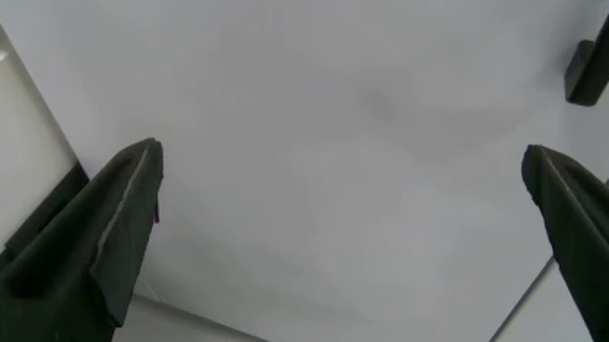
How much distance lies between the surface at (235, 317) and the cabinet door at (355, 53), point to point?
460 mm.
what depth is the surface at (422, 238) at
356 mm.
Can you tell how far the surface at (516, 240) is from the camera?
321 mm.
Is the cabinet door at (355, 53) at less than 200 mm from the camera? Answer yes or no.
No.
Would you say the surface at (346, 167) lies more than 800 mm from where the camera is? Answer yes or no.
No.
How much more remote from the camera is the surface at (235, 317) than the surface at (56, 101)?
229 mm.
